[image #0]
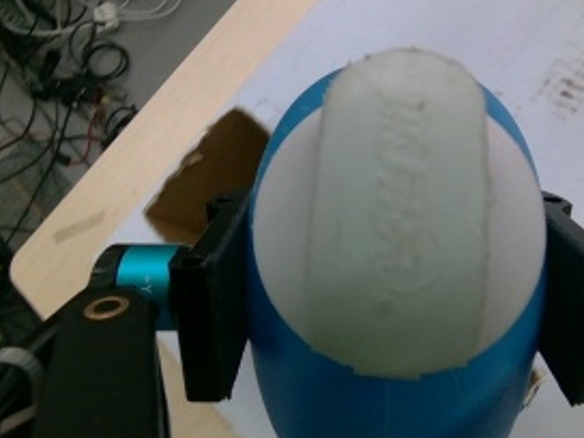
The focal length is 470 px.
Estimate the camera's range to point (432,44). around 17.6 in
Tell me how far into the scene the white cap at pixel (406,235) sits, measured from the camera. around 2.5 in
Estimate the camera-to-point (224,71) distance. around 20.5 in
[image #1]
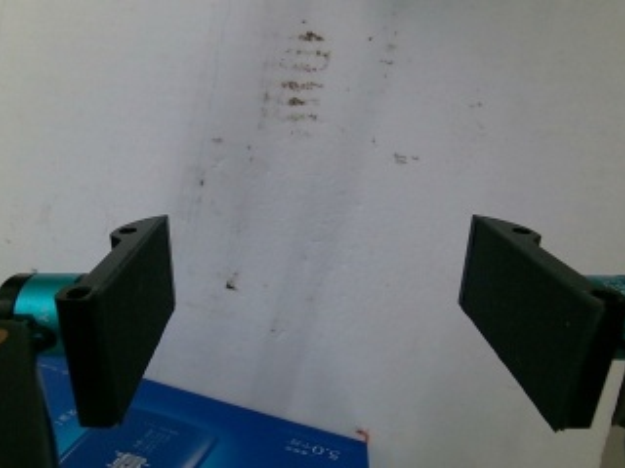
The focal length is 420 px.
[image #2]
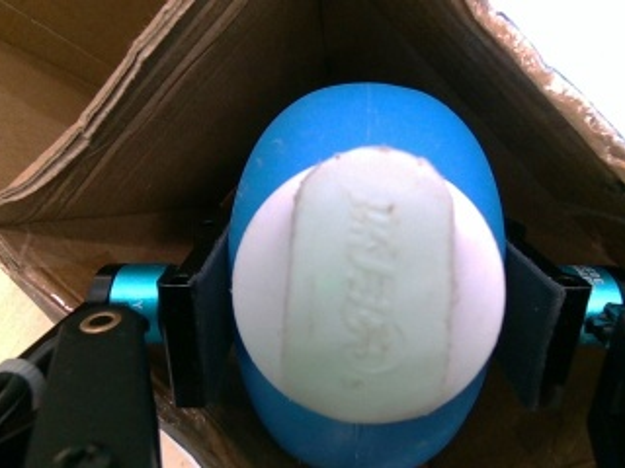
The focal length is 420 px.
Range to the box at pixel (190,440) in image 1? around 9.9 in
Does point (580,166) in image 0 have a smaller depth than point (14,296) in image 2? no
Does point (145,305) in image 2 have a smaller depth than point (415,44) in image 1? yes
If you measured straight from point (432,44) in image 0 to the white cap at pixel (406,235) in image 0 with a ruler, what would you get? around 17.3 in
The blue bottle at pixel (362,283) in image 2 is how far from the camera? around 2.5 in
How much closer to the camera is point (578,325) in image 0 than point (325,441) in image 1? 7.8 in
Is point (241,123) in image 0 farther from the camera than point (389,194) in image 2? yes
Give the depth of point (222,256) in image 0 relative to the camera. around 3.2 in
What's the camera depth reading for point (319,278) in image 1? around 11.4 in
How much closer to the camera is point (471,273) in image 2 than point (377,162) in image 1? 8.7 in
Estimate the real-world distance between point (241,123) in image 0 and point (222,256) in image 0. around 9.7 in
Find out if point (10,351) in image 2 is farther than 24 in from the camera no
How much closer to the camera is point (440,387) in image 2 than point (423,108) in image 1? 8.5 in
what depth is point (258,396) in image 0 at around 17.2 in
